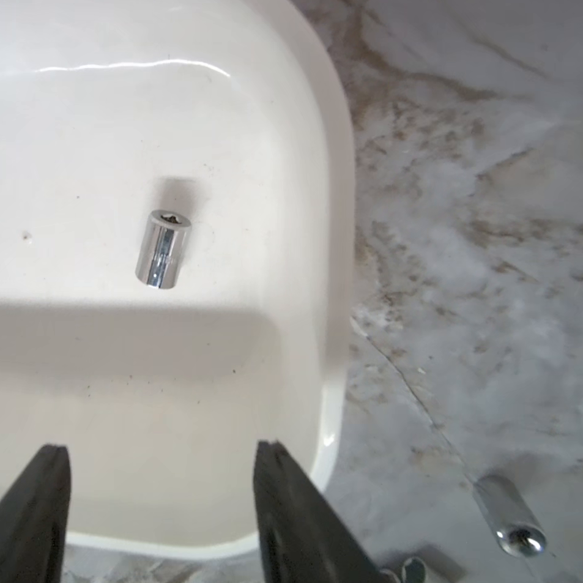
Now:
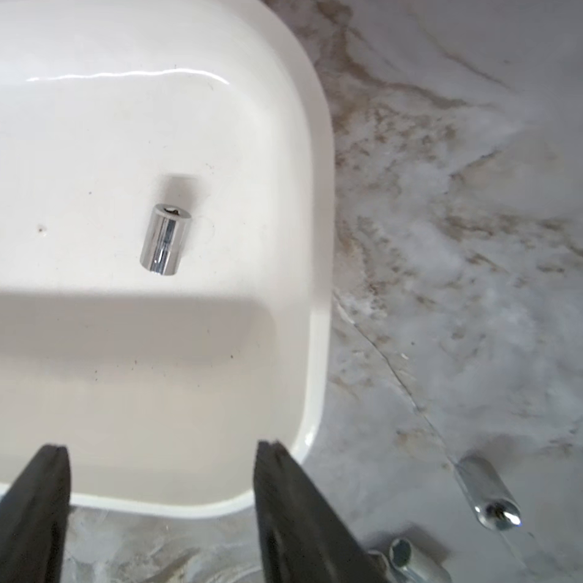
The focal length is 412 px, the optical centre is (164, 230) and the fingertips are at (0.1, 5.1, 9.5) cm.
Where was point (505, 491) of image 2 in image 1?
[529, 514]
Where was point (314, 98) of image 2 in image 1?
[328, 90]
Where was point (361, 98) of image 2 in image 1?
[378, 90]
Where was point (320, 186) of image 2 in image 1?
[336, 188]
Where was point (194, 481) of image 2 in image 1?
[196, 518]
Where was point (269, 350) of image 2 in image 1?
[275, 364]
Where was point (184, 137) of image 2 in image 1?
[180, 136]
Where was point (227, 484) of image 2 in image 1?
[231, 521]
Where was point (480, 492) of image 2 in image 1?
[501, 514]
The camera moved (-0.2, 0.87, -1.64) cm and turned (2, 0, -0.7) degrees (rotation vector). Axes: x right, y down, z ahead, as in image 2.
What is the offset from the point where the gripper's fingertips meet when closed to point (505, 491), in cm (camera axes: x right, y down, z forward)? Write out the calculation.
Same point in image 1: (529, 514)
Lens distortion: small
Corrected for the turn = (529, 514) rotated by (-2, 0, 0.7) degrees = (535, 540)
Disparity in y = 540 − 491 = 49 px
Pixels from centre = 540 − 230 = 310 px
Depth = (focal length × move down − pixels from centre × move ahead) / disparity = (412 × 0.87 − 310 × (-1.64)) / 49 = (358.44 − (-508.4)) / 49 = 866.84 / 49 = 17.7 cm
Right of the camera ≈ 14.7 cm
Down from the camera ≈ 10.5 cm
Offset = (right, down, depth) − fingertips = (14.7, 10.5, 17.7) − (0.1, 5.1, 9.5) = (14.6, 5.4, 8.2) cm
Would closing now pinch that exact spot? no
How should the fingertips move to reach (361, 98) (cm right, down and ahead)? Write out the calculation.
Same point in image 1: (378, 90)
Lens distortion: small
Corrected for the turn = (378, 90) rotated by (-2, 0, 0.7) degrees = (377, 108)
Disparity in x = 377 − 361 = 16 px
Pixels from centre = 377 − 164 = 213 px
Depth = (focal length × move right − pixels from centre × move ahead) / disparity = (412 × (-0.2) − 213 × (-1.64)) / 16 = (-82.4 − (-349.32)) / 16 = 266.92 / 16 = 16.7 cm
Right of the camera ≈ 8.0 cm
Down from the camera ≈ -5.0 cm
Offset = (right, down, depth) − fingertips = (8.0, -5.0, 16.7) − (0.1, 5.1, 9.5) = (7.9, -10.1, 7.2) cm
Would closing now pinch that exact spot? no
